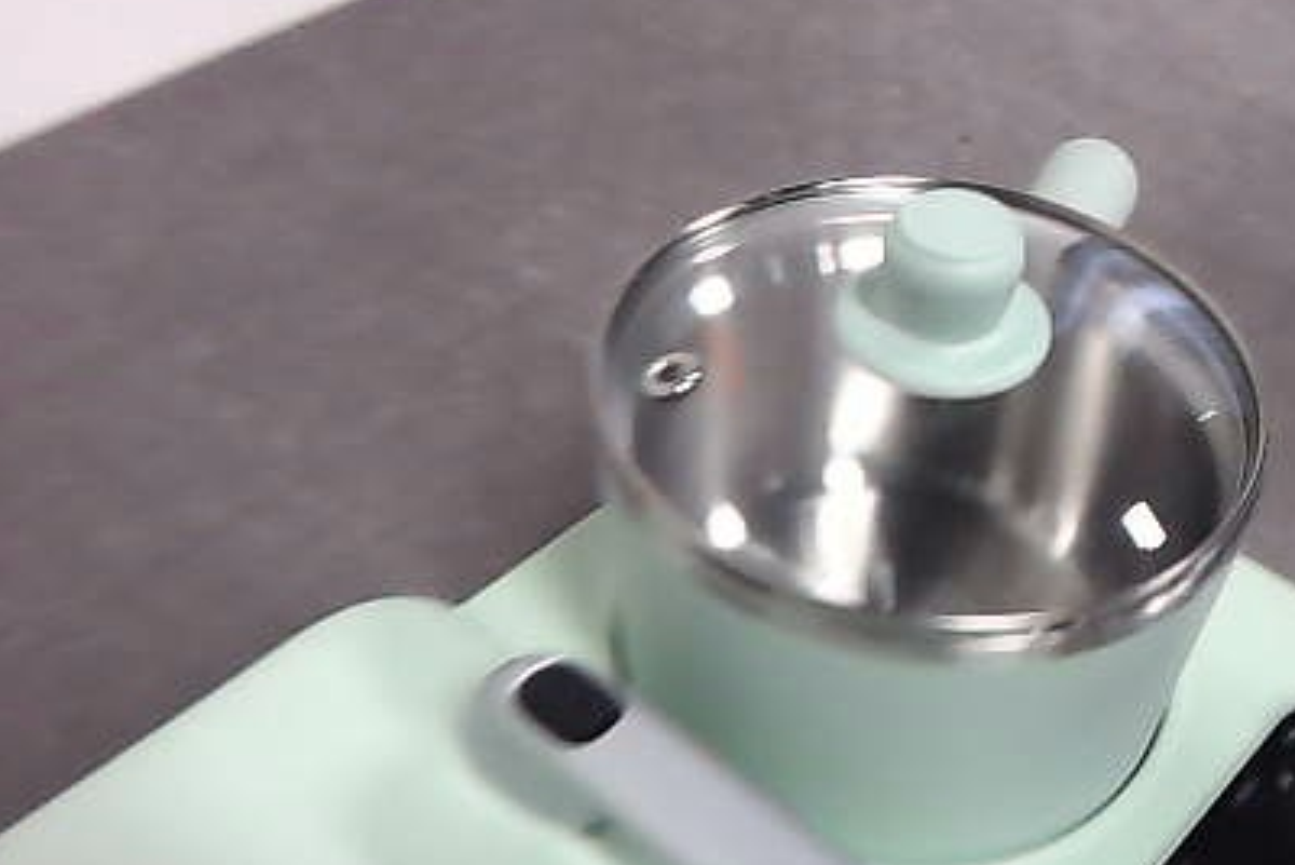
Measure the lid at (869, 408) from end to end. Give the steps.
Physical size ≈ 15.2 cm
Edges: (595, 378), (1261, 452)
Apparent size = sqrt((1261 - 595)^2 + (452 - 378)^2) = 670 px
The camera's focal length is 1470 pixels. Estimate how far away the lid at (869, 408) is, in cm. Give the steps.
Depth = focal length * physical size / apparent size = 1470 * 15.2 / 670 = 33.3 cm
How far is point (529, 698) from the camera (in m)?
0.302
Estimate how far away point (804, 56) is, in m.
0.711
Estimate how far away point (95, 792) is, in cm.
32.8
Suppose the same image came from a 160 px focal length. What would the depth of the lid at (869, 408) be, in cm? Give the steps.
Depth = focal length * physical size / apparent size = 160 * 15.2 / 670 = 3.6 cm
